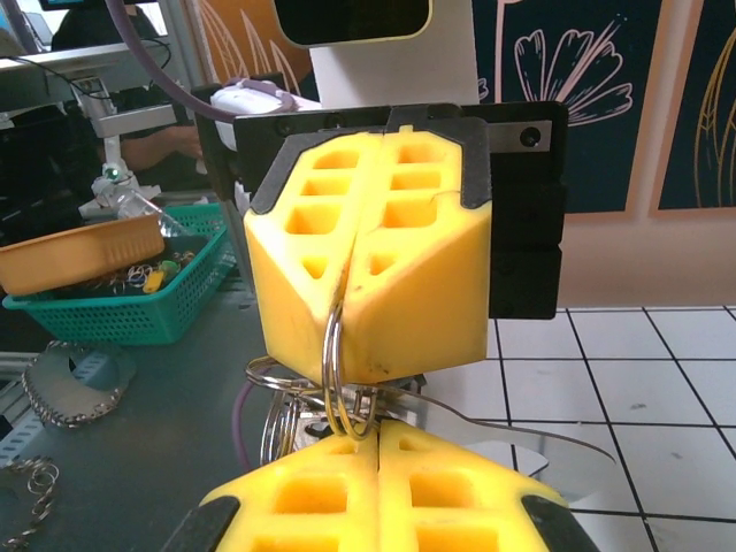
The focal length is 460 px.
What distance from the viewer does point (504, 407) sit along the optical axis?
1.662 feet

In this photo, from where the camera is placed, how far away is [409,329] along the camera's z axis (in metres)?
0.078

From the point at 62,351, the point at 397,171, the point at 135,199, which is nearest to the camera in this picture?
the point at 397,171

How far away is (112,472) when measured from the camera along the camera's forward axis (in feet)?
1.620

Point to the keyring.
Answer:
(334,357)

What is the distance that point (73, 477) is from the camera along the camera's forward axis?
19.45 inches

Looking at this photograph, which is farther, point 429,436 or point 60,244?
point 60,244

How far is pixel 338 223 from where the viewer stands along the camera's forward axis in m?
0.089

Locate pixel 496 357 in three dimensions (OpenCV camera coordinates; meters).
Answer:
(0.164, 0.097, 0.578)

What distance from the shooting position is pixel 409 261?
0.077m

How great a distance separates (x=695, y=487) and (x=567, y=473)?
0.348 feet

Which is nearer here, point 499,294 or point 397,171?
point 397,171

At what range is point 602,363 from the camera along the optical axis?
1.782 ft

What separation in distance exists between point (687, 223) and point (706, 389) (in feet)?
0.835

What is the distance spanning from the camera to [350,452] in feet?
0.257

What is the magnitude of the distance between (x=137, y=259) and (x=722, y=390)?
0.773 m

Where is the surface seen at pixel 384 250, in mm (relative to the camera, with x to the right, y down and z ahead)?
(3, -5, 80)

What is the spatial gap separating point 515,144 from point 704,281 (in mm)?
696
